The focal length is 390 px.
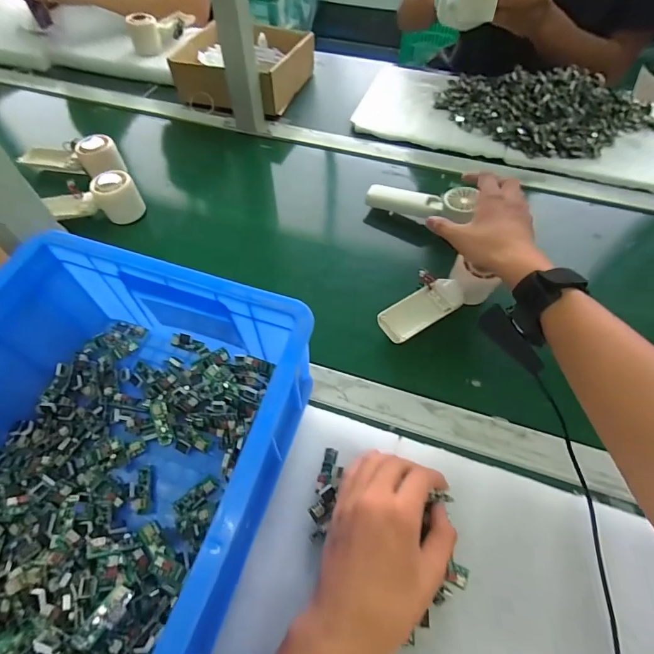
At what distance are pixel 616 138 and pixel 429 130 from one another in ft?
1.038

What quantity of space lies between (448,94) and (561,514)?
72.3 cm

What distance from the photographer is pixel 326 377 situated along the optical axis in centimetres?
43.4

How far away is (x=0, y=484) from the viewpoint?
32.5 centimetres

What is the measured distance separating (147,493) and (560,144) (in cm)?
75.1

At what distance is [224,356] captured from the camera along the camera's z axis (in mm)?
395

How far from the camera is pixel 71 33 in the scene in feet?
2.783

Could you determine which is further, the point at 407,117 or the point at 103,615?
the point at 407,117

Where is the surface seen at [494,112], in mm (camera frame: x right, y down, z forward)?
(291, -372, 675)

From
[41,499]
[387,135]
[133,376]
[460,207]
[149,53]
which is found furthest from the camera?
[149,53]

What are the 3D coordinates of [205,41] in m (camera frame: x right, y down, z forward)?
(-0.238, -0.559, 0.761)

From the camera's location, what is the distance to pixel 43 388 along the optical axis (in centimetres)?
38.0

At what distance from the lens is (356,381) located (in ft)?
1.419

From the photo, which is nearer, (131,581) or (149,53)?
(131,581)

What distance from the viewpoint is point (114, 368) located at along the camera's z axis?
1.285 feet

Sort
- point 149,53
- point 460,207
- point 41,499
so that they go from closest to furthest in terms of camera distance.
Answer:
point 41,499, point 460,207, point 149,53

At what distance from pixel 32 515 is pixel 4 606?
0.060m

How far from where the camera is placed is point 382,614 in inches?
9.31

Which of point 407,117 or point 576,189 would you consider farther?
point 407,117

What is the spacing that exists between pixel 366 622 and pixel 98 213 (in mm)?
617

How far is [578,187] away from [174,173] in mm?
1175

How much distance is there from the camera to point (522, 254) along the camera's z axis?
351 mm

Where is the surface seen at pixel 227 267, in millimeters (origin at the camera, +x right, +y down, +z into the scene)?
(-161, -96, 627)
